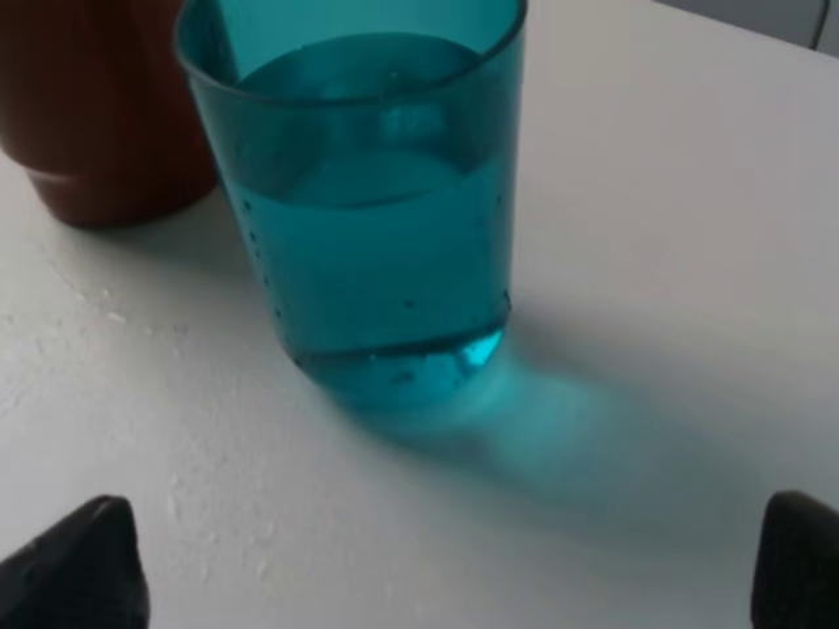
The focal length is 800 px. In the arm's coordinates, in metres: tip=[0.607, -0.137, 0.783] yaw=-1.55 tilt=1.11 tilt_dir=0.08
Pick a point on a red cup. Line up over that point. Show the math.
Red cup: pixel (92, 117)
Spot straight below the gripper: below the picture
Error right in the picture ~ -0.100 m
Error up in the picture ~ 0.147 m
Picture right, in the arm's axes = (cos(yaw), sin(yaw)) = (cos(-1.55), sin(-1.55)) = (0.021, -1.000)
Picture up, in the arm's axes = (-sin(yaw), cos(yaw)) = (1.000, 0.021)
Move = error right * picture right + error up * picture up = -0.100 * (0.021, -1.000) + 0.147 * (1.000, 0.021) = (0.145, 0.103) m
New position = tip + move = (0.607, -0.137) + (0.145, 0.103) = (0.752, -0.034) m
Distance to move = sqrt(0.145**2 + 0.103**2) = 0.178 m
Lined up before the move (within 0.02 m)? 0.178 >= 0.02, so no
